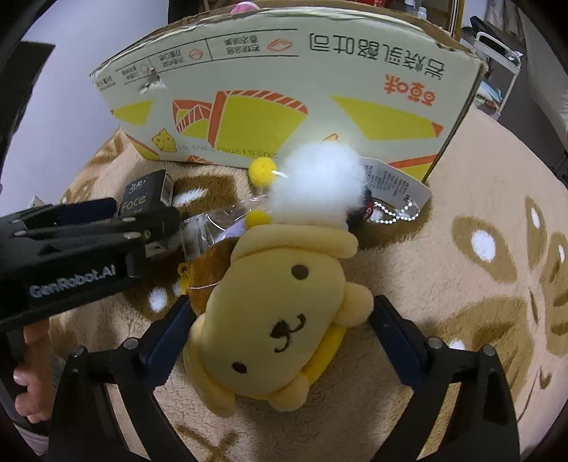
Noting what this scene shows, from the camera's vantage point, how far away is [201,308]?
99 millimetres

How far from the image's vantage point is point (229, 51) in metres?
0.072

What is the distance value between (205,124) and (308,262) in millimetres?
108

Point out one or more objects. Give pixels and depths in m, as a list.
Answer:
- white fluffy chick toy [319,181]: 0.097 m
- yellow dog plush [280,320]: 0.080 m
- patterned plush rug [461,269]: 0.114 m

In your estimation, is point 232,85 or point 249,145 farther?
point 249,145

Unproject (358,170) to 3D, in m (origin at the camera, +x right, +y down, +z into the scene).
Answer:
(0.037, -0.032, 0.100)

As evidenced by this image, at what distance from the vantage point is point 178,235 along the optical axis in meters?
0.143

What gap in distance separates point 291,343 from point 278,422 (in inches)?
2.61

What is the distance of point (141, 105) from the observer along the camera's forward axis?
11.1 centimetres

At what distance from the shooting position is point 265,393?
0.081 meters

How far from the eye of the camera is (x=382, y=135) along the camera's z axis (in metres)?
0.096

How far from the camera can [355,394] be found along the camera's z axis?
0.311 feet

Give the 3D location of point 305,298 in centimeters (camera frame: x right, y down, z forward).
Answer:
(0.9, 2.4, 8.3)

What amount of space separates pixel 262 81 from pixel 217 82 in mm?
26

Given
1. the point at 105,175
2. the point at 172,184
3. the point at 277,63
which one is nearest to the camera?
the point at 277,63

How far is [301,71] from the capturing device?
77 millimetres

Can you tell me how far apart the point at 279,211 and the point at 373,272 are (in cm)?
6.7

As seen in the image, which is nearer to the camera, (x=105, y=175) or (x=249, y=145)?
(x=249, y=145)
